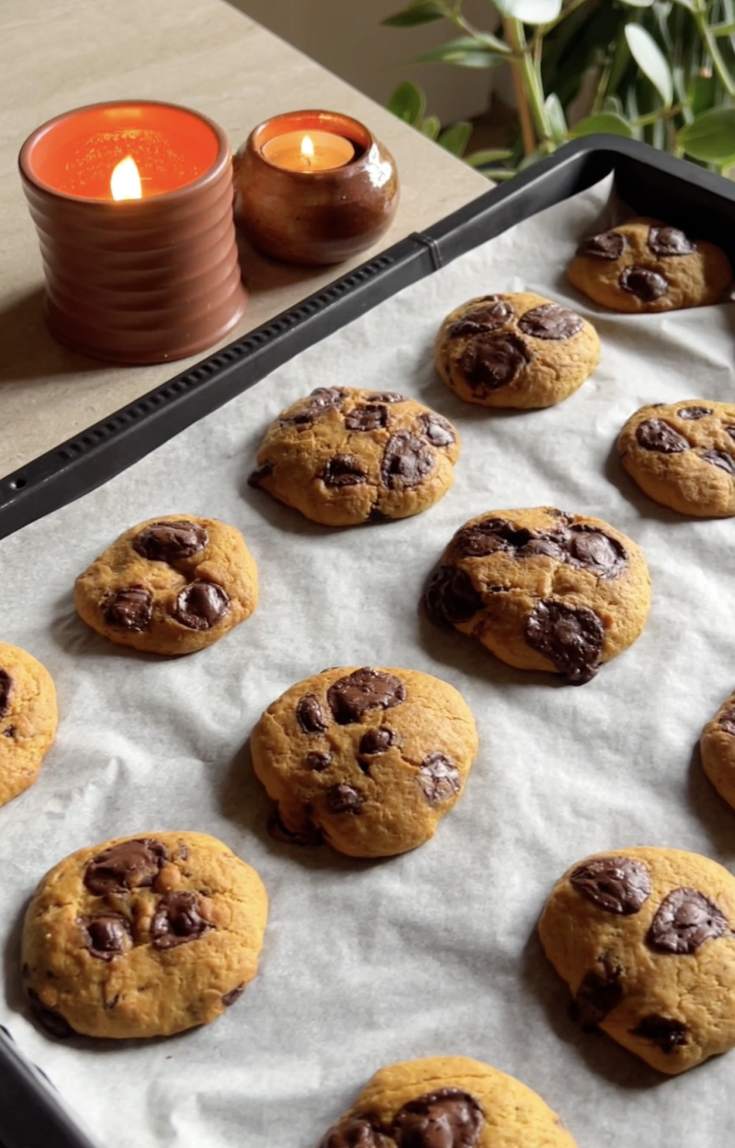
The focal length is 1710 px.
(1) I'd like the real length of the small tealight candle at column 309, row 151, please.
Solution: 0.04 m
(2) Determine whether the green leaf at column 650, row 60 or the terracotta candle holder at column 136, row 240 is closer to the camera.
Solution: the terracotta candle holder
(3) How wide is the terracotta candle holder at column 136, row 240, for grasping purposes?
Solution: 0.07 m
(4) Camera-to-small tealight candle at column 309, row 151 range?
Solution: 0.70 m
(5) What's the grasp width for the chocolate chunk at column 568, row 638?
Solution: 0.02 m
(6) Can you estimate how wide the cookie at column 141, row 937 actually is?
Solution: 0.08 m
